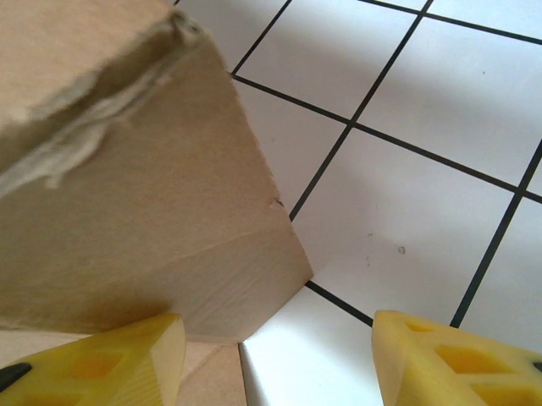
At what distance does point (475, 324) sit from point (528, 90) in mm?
141

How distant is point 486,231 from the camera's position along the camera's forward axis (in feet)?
0.56

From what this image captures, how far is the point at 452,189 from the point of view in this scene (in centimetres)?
18.4

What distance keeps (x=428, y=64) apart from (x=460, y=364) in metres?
0.20

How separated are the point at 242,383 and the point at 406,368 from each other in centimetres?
12.3

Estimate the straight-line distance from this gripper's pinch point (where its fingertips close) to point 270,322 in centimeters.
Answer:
9.2

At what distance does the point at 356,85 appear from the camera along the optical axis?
222 millimetres

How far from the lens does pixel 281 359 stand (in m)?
0.17

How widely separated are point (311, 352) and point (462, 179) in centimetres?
12.5

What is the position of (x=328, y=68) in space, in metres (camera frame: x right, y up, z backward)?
(0.040, 0.097, -0.233)

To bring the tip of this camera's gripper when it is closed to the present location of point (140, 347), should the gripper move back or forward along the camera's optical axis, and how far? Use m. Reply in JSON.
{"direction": "back", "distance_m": 0.023}

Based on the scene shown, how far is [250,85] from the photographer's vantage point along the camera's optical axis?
0.793 feet

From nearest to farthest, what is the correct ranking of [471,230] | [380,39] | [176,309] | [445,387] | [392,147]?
[445,387], [176,309], [471,230], [392,147], [380,39]

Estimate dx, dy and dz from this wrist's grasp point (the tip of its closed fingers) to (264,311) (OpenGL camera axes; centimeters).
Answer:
(-0.5, -1.6, -6.8)

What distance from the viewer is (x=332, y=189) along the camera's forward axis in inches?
7.86

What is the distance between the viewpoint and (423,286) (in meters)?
0.17

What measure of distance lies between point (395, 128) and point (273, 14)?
0.14 metres

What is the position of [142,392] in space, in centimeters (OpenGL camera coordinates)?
(-2.6, -3.7, -6.7)

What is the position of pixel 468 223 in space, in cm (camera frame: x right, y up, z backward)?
(10.5, -0.9, -17.6)

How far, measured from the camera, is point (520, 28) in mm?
210

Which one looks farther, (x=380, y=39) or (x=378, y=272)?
(x=380, y=39)

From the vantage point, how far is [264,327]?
0.590ft

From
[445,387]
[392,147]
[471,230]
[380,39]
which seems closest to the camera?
[445,387]

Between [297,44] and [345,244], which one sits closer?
[345,244]

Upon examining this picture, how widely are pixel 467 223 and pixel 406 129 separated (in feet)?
0.22

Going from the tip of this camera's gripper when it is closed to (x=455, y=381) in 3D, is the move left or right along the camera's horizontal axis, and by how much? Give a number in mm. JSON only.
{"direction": "right", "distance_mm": 30}
